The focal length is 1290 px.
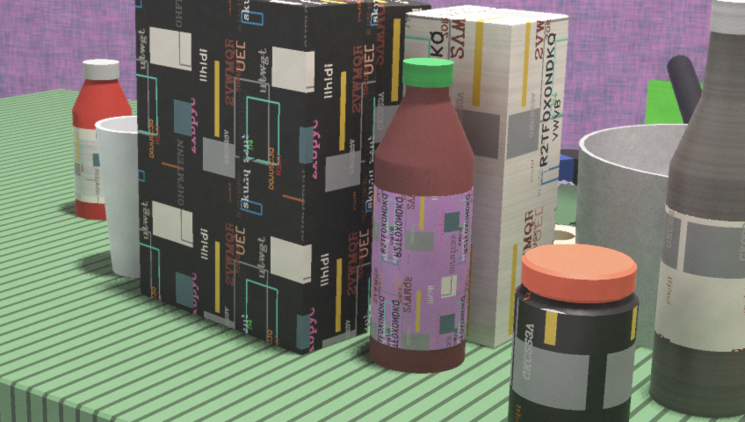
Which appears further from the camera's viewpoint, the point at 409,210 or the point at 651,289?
the point at 651,289

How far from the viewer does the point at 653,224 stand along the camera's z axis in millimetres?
811

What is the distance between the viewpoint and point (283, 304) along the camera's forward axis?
0.807 meters

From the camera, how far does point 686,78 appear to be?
42.01 inches

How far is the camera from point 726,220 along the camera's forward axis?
0.698m

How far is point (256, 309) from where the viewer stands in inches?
32.50

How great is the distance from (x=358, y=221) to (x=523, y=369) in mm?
190

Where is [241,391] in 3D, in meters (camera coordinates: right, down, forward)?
(-0.076, 0.104, 0.745)

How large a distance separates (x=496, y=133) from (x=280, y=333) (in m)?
0.185

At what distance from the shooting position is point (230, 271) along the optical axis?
0.836 meters

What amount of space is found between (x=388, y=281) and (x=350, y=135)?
0.095 metres

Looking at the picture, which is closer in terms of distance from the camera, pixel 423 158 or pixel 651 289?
pixel 423 158

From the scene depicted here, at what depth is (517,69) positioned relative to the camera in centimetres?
78.5

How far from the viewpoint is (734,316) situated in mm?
712

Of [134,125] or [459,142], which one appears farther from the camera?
[134,125]

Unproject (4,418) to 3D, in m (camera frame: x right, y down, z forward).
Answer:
(-0.216, 0.122, 0.758)

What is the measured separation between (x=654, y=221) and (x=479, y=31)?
6.44 inches
